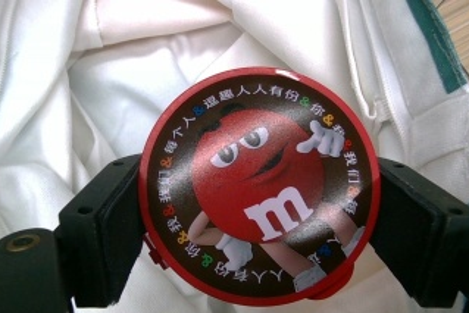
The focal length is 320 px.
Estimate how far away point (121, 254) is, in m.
0.08
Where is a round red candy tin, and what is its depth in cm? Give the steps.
Position in the image: (258, 181)
Opposite edges: (140, 186), (378, 186)
Span in pixels = 378 − 140 = 238 px
Actual span ≈ 5.8 cm
Depth = focal length × actual span / span in pixels = 320 × 5.8 / 238 = 7.8 cm
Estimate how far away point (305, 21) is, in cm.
19.2
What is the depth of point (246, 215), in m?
0.08
